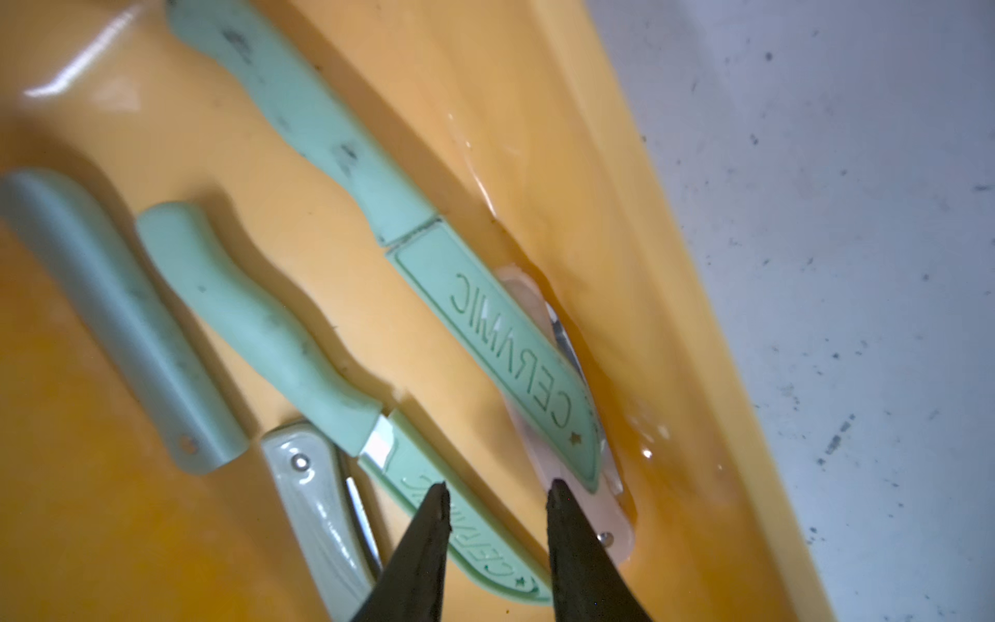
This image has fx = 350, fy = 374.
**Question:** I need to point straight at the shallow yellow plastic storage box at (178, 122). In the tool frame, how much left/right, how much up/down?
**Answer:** left: 3.6 in, up: 3.4 in

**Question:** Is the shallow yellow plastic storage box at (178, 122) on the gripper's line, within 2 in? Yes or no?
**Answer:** no

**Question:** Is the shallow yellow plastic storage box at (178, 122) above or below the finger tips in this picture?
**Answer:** above

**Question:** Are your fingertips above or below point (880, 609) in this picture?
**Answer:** above

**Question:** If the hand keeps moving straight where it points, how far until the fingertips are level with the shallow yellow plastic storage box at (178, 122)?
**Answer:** 1.9 in

